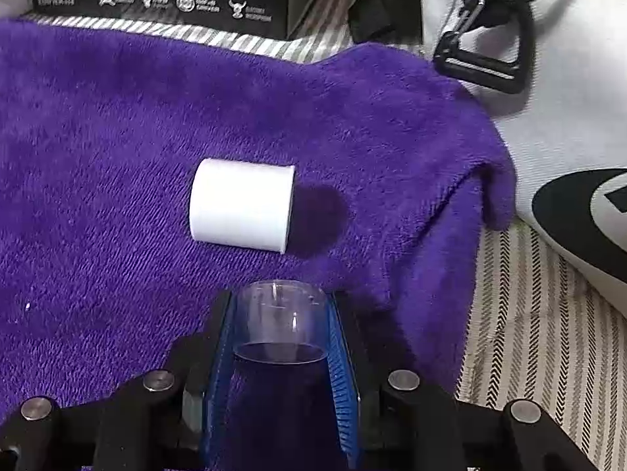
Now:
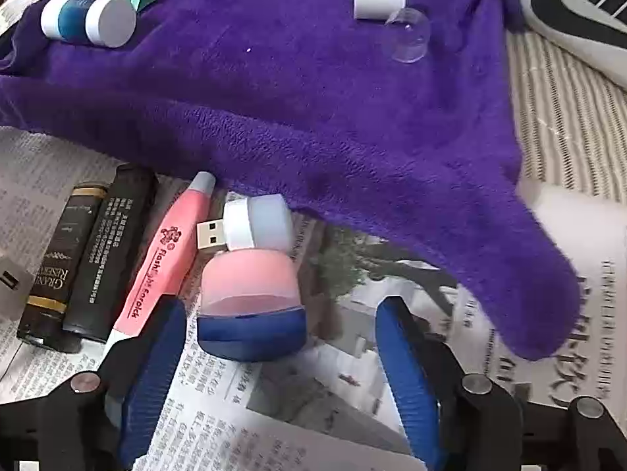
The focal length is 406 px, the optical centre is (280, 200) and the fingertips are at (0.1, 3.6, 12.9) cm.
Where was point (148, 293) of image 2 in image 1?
out of view
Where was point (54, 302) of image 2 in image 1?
out of view
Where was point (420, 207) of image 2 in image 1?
out of view
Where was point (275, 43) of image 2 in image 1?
[67, 292]
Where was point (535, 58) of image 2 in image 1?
[517, 280]
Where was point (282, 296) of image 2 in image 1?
out of view
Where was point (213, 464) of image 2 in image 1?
out of view
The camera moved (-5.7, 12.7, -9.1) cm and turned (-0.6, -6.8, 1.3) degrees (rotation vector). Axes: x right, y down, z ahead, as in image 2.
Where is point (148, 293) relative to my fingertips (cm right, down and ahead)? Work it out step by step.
In image 1: out of view, so can't triangulate
Estimated depth ≈ 13.8 cm
Right of the camera ≈ -4.8 cm
Down from the camera ≈ 3.4 cm
From the fingertips = (right, down, depth) − fingertips = (-4.8, 3.4, 13.8) − (0.1, 3.6, 12.9) = (-4.9, -0.2, 0.9) cm
Between the fingers? maybe
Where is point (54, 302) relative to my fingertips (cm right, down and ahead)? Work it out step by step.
In image 1: out of view, so can't triangulate
Estimated depth ≈ 13.8 cm
Right of the camera ≈ -8.9 cm
Down from the camera ≈ 4.0 cm
From the fingertips = (right, down, depth) − fingertips = (-8.9, 4.0, 13.8) − (0.1, 3.6, 12.9) = (-9.0, 0.4, 0.9) cm
Between the fingers? no
